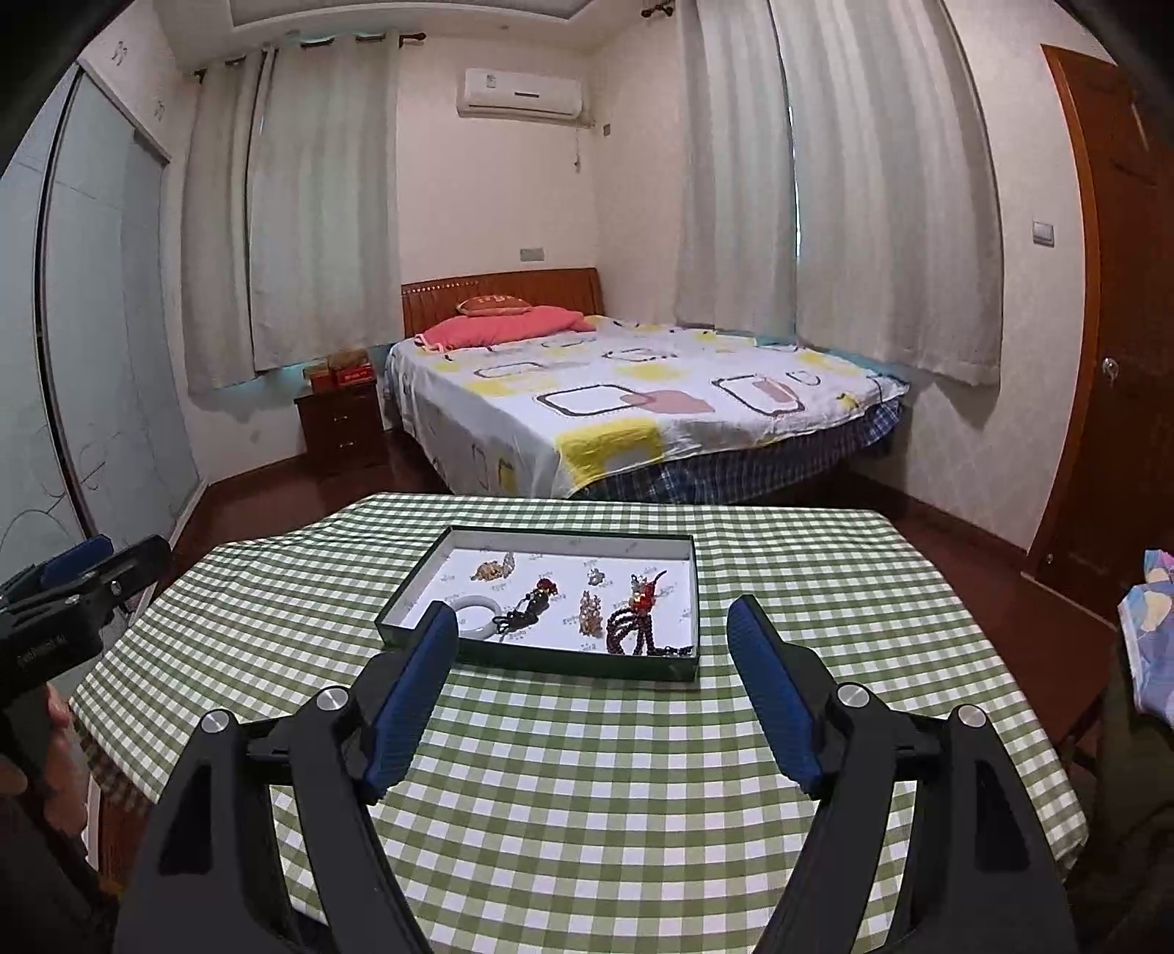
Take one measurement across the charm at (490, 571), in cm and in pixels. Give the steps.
Actual size ~ 5.9 cm
Edge pixels: (471, 579), (514, 562)
Apparent size = sqrt((514 - 471)**2 + (579 - 562)**2) = 46 px
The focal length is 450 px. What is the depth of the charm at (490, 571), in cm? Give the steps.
Depth = focal length * actual size / apparent size = 450 * 5.9 / 46 = 57.7 cm
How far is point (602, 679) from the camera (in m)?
0.40
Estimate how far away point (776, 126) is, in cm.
135.5
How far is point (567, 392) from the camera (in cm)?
107.9
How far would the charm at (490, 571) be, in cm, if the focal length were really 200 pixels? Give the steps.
Depth = focal length * actual size / apparent size = 200 * 5.9 / 46 = 25.7 cm
